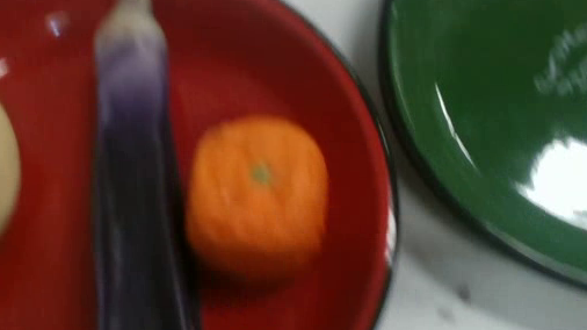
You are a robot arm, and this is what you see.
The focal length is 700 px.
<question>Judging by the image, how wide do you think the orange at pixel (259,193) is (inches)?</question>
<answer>About 2 in across.</answer>
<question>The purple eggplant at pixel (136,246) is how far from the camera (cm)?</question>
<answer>Approximately 26 cm.</answer>
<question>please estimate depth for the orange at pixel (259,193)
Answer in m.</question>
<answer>That's 0.25 m.</answer>
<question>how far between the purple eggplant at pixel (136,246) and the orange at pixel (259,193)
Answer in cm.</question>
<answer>Somewhere around 5 cm.</answer>
